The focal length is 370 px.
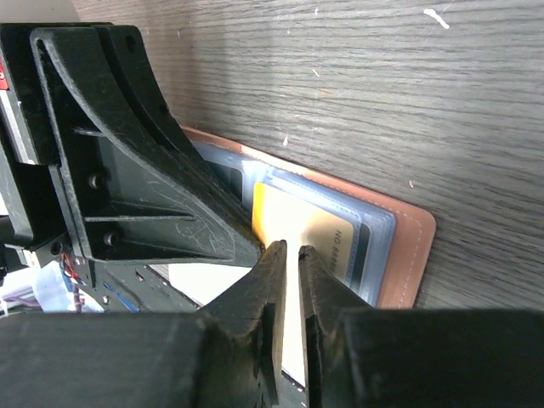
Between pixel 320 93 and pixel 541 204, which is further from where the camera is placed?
pixel 320 93

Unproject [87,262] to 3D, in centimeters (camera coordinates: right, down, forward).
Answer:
(-19.1, 6.1, 39.6)

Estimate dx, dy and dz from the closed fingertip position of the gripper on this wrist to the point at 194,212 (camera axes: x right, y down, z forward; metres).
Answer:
(-0.043, -0.016, 0.018)

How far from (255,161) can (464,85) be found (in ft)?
0.323

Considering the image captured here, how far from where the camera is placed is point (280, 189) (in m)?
0.156

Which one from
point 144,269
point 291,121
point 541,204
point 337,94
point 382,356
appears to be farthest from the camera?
point 144,269

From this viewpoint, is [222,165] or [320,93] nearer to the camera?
[320,93]

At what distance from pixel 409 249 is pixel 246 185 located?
0.273 feet

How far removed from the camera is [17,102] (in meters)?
0.139

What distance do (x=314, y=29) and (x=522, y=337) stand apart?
0.437 ft

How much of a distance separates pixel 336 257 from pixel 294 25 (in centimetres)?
9.3

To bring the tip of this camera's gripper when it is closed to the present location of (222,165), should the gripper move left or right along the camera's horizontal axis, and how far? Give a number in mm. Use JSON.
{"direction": "left", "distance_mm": 33}

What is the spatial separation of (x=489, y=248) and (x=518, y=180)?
0.023m

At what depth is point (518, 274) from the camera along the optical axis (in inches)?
4.09

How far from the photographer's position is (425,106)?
114 mm

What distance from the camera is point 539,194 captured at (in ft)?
0.314

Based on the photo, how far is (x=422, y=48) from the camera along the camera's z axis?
111mm

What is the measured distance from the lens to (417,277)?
0.127 metres

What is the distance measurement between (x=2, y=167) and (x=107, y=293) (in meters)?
0.271

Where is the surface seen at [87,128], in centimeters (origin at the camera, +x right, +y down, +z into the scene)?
(-7.4, -3.0, 15.4)

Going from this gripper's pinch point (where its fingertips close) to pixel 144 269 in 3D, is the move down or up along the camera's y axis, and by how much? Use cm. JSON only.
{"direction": "down", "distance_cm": 3.5}

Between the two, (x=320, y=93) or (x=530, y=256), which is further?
(x=320, y=93)

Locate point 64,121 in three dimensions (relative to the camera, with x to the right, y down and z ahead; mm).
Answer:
(-81, -32, 150)

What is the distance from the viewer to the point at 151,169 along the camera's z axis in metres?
0.154

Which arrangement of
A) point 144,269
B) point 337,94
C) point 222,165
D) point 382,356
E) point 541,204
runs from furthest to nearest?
point 144,269
point 222,165
point 337,94
point 541,204
point 382,356

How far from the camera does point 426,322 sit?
3.2 cm

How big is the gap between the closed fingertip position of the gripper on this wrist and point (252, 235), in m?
0.027
